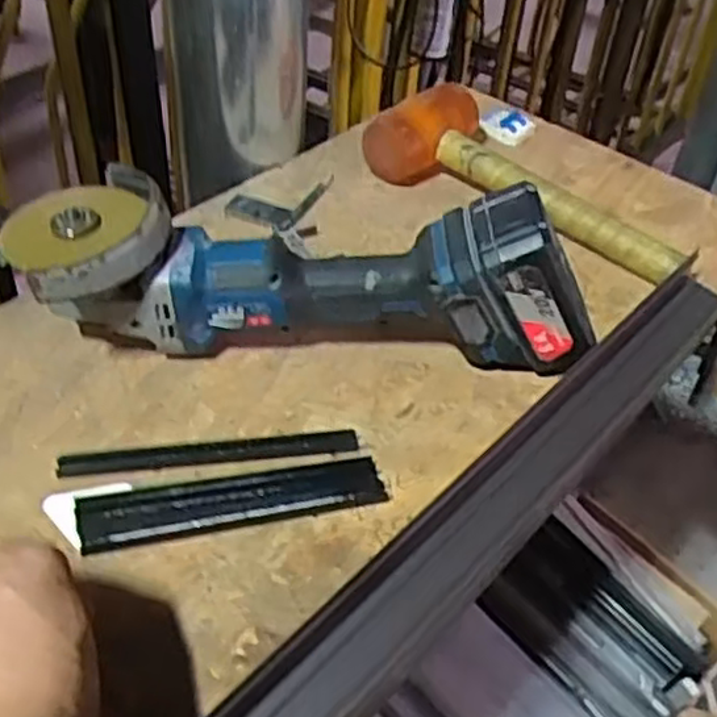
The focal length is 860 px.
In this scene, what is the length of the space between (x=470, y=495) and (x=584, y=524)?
57.1cm

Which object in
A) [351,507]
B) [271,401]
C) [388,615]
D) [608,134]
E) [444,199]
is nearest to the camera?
[388,615]

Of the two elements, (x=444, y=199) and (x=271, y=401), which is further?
(x=444, y=199)

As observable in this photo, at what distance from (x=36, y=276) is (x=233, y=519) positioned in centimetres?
17.8

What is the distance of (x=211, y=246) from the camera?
0.559 metres

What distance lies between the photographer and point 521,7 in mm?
2473

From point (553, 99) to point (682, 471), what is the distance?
125.7 cm

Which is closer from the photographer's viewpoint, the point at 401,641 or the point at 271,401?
the point at 401,641

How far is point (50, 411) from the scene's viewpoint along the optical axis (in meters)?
0.548

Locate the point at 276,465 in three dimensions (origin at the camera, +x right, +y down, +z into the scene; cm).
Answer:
(-4.9, 6.4, 52.1)

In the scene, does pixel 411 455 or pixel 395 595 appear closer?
pixel 395 595

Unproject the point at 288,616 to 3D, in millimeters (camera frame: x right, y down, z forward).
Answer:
(-36, 135, 453)

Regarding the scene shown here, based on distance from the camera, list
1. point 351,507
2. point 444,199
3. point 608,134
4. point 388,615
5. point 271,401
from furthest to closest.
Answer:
point 608,134
point 444,199
point 271,401
point 351,507
point 388,615

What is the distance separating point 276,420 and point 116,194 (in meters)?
0.183

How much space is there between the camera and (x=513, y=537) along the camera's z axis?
1.727 feet

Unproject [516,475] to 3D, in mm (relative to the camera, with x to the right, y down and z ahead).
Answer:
(95, 71, 521)

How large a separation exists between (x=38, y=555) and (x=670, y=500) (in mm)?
1695

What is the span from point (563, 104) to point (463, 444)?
219.2 cm

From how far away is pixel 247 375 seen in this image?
58.1 centimetres

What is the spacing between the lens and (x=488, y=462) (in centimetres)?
50.9

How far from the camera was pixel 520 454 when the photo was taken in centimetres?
52.4

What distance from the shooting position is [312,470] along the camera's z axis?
1.701 feet

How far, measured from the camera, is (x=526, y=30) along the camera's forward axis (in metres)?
2.556
